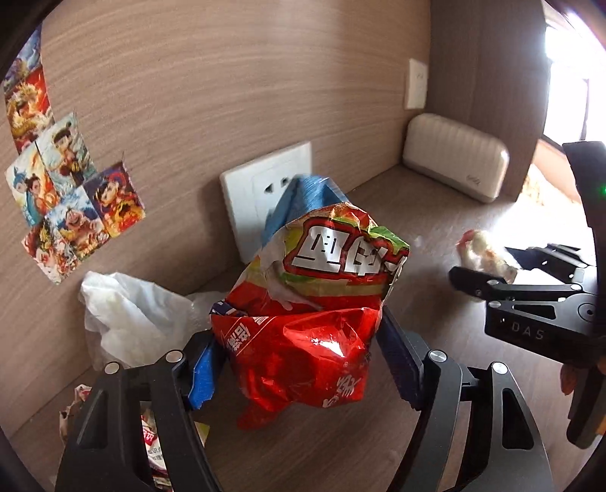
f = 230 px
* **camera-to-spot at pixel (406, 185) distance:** 30 cm
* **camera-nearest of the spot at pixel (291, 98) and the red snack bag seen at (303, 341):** the red snack bag seen at (303, 341)
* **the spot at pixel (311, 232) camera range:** 8 cm
